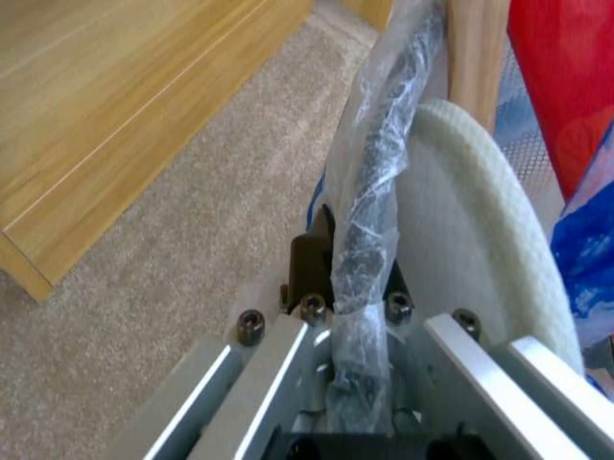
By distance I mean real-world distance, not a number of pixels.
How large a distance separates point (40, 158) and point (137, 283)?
0.424 ft

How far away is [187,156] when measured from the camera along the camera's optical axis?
17.09 inches

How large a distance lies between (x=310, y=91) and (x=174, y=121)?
244mm

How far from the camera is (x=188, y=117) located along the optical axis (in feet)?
1.374

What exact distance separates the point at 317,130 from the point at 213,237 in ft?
0.724

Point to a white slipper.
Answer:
(487, 216)

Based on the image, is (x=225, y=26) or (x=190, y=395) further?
(x=225, y=26)

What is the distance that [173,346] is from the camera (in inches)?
13.10

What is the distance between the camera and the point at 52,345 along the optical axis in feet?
1.013

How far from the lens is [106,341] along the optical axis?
321 millimetres

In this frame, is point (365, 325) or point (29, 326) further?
point (29, 326)

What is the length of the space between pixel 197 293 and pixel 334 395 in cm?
29.7

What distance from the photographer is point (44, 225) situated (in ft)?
0.944

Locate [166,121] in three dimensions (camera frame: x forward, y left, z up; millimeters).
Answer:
(383, 172, 104)

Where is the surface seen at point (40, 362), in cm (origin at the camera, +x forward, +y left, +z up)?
(30.2, 26.0, -9.6)

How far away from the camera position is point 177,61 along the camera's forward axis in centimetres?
37.5

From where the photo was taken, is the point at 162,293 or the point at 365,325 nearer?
the point at 365,325

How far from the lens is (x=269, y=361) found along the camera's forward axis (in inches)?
3.01
